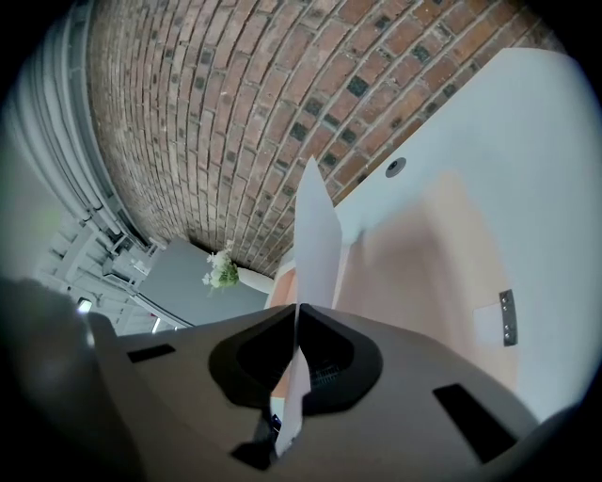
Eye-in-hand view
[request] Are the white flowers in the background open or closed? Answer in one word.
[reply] Open
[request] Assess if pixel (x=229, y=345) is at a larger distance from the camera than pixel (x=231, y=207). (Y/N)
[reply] N.
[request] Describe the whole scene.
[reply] This is a tilted, wide-angle view of an indoor space with a red and dark brick wall, with part of the gripper in the foreground. A thin white piece stands up in the middle, with a large pale surface to the right. White flowers with green leaves and a grey surface are in the background, with pale pipes or beams at the left.
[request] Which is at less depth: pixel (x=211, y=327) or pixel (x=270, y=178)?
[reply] Pixel (x=211, y=327).
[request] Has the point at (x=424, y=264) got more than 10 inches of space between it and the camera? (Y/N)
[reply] N.
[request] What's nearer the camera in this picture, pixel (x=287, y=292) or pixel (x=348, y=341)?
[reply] Pixel (x=348, y=341).
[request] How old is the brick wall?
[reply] The photo can't show how old the wall is.
